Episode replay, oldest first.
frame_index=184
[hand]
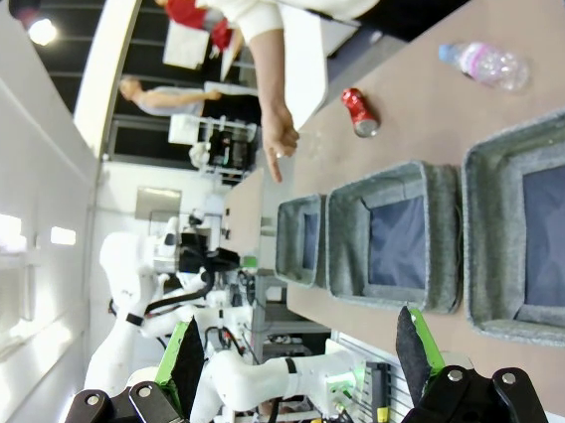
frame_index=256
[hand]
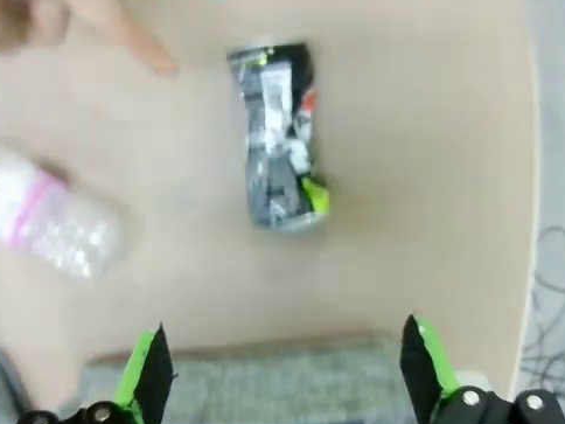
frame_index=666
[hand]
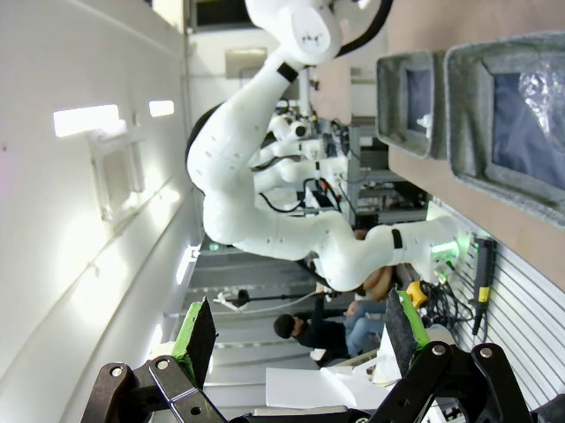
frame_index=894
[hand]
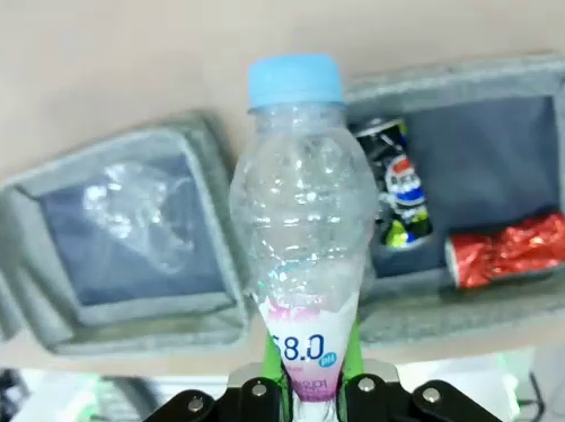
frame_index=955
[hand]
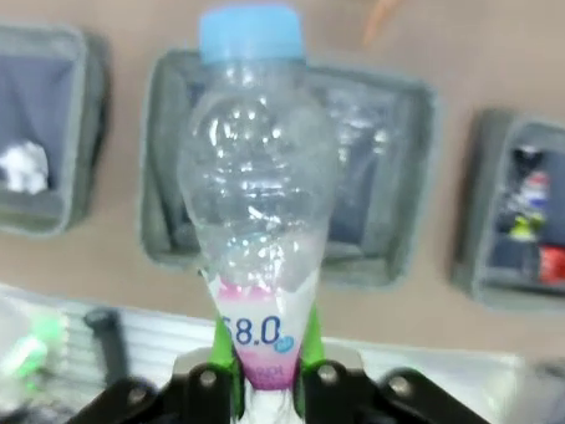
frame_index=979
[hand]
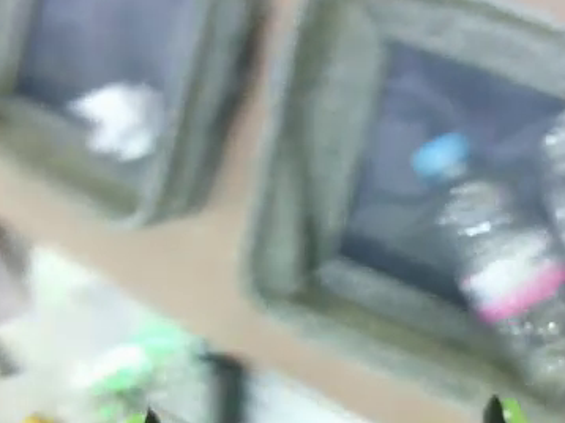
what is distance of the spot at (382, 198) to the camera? Around 38.3 centimetres.
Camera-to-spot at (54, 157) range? Around 48.6 centimetres.
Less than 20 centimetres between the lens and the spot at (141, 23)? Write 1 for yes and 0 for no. 0
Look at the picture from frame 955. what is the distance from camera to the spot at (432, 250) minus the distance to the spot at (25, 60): Around 8.9 centimetres.
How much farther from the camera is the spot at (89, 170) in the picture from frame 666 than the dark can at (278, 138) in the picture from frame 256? 195.7 centimetres.
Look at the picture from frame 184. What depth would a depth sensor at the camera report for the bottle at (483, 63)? Around 40.8 centimetres.
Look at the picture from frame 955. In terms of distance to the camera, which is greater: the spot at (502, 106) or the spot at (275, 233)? The spot at (502, 106).
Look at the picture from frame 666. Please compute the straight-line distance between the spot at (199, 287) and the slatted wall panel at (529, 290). Around 445.3 centimetres.
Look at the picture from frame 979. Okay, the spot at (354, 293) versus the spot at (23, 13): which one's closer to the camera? The spot at (354, 293).
